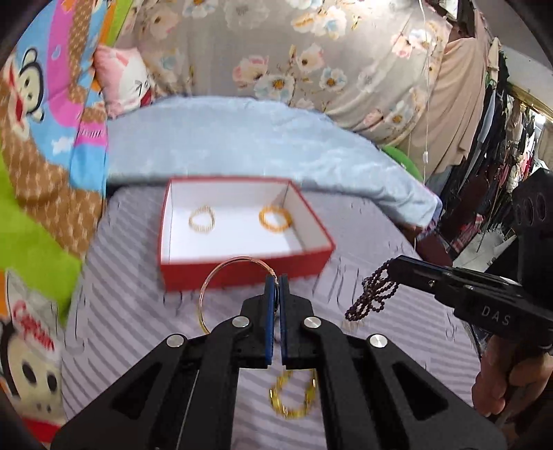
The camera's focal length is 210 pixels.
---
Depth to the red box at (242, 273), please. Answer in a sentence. The z-distance from the camera to the red box at (242, 273) is 25.5 cm.
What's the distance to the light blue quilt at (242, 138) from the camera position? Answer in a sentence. The range from the camera to the light blue quilt at (242, 138) is 60.6 cm.
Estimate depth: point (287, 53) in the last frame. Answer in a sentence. The image puts point (287, 53) in the last frame at a depth of 84.3 cm.
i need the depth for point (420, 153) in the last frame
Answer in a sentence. Point (420, 153) in the last frame has a depth from the camera of 114.8 cm.
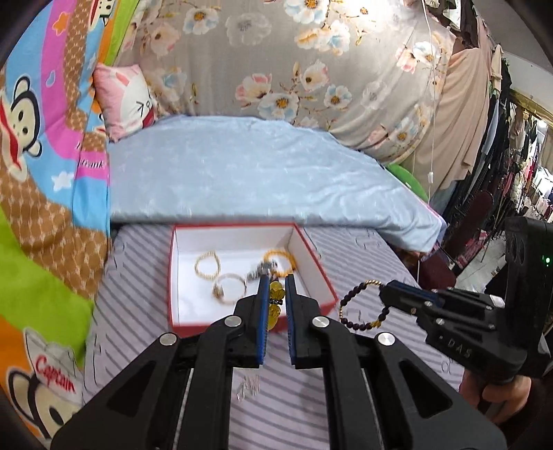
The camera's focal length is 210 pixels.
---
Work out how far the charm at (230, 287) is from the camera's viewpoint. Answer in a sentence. Measured from the camera, the charm at (230, 287) is 33.5 cm away.
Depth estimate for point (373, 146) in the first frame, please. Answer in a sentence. Along the camera's viewing axis, point (373, 146) in the first frame is 112.6 cm out.
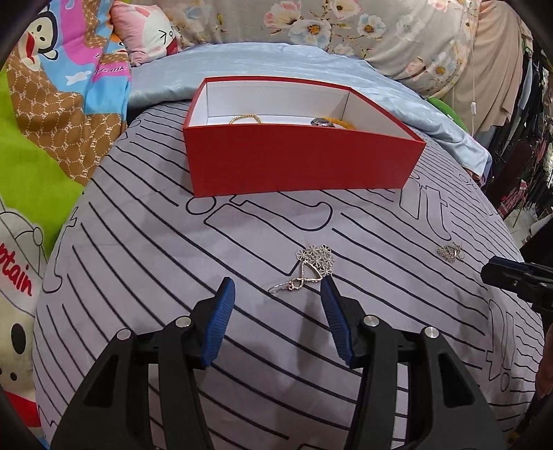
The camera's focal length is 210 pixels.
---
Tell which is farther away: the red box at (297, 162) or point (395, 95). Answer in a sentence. Of the red box at (297, 162) and point (395, 95), the more remote from the camera is point (395, 95).
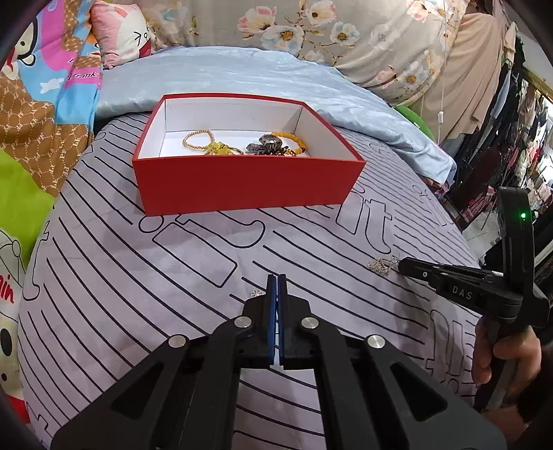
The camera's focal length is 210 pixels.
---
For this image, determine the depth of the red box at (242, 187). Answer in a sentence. The red box at (242, 187) appears at a camera distance of 18.7 cm.
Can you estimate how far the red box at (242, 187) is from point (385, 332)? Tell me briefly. Point (385, 332) and the red box at (242, 187) are 19.0 cm apart.
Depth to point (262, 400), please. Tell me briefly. Point (262, 400) is at a depth of 10.9 cm.
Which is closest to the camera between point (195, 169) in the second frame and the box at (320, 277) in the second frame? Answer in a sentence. Comparing point (195, 169) in the second frame with the box at (320, 277) in the second frame, the nearer to the camera is the box at (320, 277) in the second frame.
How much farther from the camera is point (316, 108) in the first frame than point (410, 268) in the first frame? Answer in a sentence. From the viewpoint, point (316, 108) in the first frame is farther than point (410, 268) in the first frame by approximately 101.3 cm.
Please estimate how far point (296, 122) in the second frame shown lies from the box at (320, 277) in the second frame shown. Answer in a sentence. The distance separating point (296, 122) in the second frame shown and the box at (320, 277) in the second frame shown is roughly 105.8 cm.
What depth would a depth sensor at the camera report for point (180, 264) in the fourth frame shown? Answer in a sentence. Point (180, 264) in the fourth frame shown appears at a camera distance of 15.8 cm.
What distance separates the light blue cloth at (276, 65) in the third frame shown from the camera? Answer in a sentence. From where the picture was taken, the light blue cloth at (276, 65) in the third frame shown is about 45.9 cm away.
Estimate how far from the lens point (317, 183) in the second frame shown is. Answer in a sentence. The image puts point (317, 183) in the second frame shown at a depth of 65.3 cm.
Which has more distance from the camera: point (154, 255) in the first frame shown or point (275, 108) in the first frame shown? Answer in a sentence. Of point (275, 108) in the first frame shown and point (154, 255) in the first frame shown, the one with the larger depth is point (275, 108) in the first frame shown.
